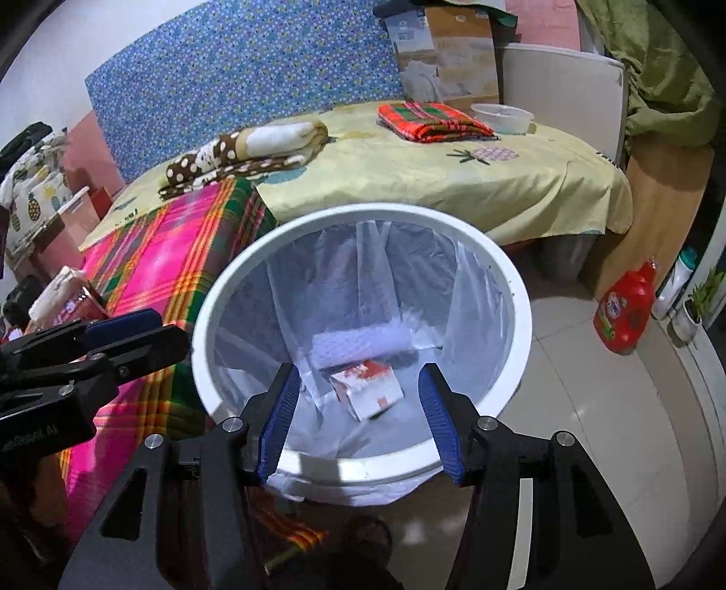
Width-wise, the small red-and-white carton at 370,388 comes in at 5.7 centimetres.
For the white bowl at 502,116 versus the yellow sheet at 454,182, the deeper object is the white bowl.
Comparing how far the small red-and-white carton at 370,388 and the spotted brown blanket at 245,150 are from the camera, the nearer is the small red-and-white carton.
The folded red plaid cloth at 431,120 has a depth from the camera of 61.3 centimetres.
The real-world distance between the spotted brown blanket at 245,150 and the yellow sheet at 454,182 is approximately 50.8 centimetres.
